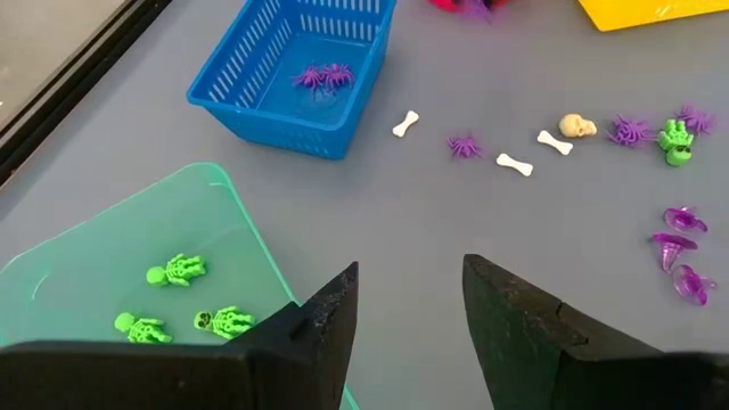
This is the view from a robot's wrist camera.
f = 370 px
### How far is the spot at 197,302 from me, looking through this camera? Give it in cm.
23.7 cm

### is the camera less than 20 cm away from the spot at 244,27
no

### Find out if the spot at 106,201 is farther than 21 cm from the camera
yes

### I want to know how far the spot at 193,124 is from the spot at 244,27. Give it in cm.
8.8 cm

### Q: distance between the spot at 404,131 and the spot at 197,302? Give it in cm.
19.0 cm

